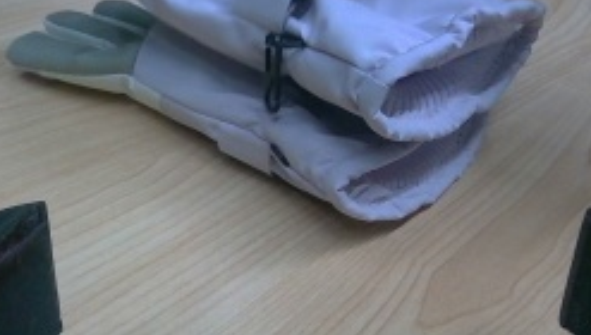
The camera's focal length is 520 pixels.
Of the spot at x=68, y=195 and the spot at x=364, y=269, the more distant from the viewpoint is the spot at x=68, y=195.
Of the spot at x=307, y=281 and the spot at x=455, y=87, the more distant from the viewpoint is the spot at x=455, y=87.
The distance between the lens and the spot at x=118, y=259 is 17.5 centimetres.
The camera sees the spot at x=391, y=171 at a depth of 19.6 centimetres.
